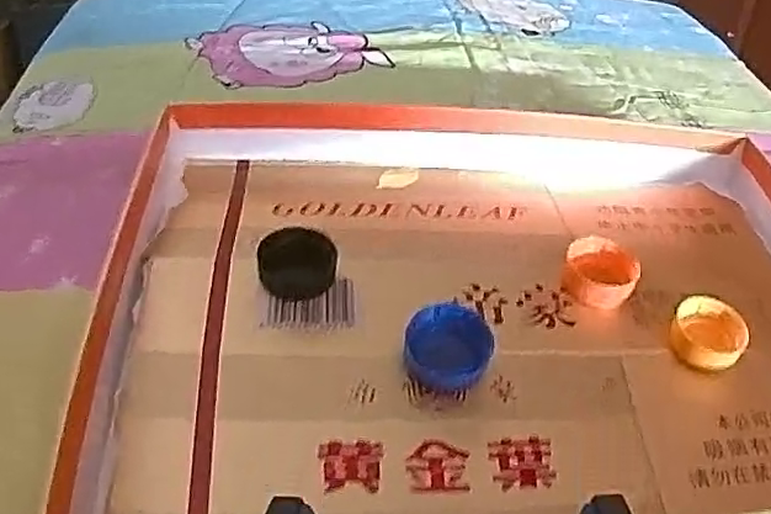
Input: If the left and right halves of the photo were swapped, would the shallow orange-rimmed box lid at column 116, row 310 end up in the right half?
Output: yes
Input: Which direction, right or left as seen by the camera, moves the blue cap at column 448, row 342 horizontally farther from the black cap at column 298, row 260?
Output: right
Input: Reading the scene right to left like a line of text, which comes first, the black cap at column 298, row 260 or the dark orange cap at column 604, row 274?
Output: the dark orange cap
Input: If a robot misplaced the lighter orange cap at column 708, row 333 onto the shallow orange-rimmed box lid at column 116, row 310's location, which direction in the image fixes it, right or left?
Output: right
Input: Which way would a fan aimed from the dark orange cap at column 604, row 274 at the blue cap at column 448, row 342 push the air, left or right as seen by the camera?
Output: left
